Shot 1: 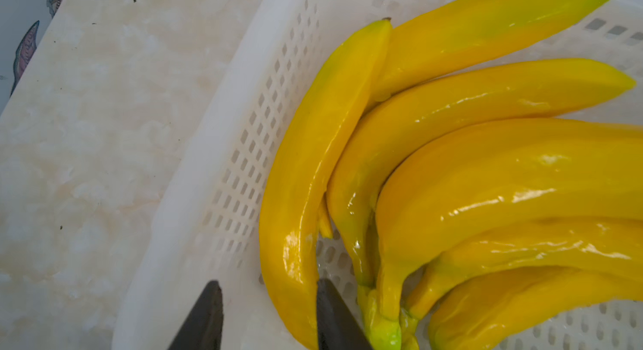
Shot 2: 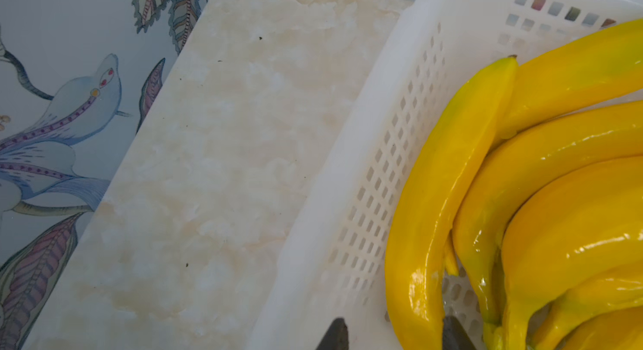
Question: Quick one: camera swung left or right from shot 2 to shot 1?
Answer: right

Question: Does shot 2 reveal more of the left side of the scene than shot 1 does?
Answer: yes

